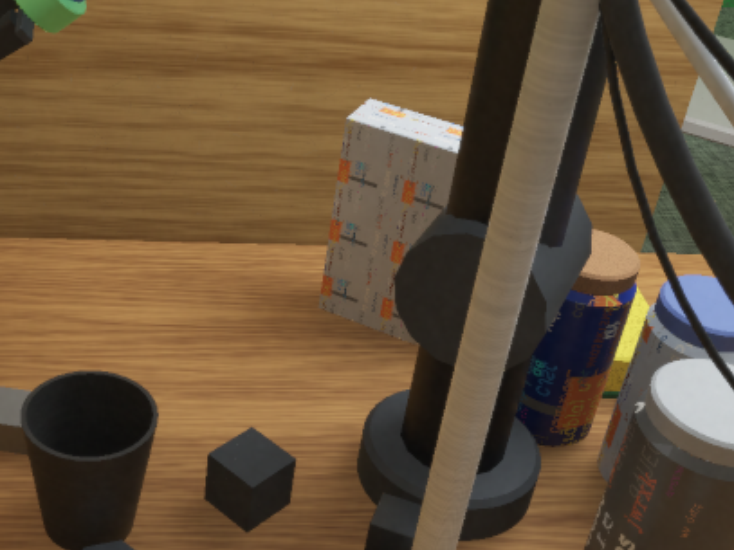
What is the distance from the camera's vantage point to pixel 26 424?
61.8cm

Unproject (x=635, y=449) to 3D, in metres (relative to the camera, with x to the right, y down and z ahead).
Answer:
(0.142, 0.093, 0.633)

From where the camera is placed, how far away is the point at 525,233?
0.489 metres

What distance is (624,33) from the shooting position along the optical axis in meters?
0.433

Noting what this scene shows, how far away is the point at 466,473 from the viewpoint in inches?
22.20

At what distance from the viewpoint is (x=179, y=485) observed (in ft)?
2.345

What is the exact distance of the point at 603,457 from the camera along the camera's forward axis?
0.774 meters

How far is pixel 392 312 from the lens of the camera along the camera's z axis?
869mm

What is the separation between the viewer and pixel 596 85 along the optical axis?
0.582 m

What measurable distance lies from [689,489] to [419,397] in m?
0.163

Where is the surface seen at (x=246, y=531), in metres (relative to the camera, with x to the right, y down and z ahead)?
(-0.073, 0.155, 0.691)
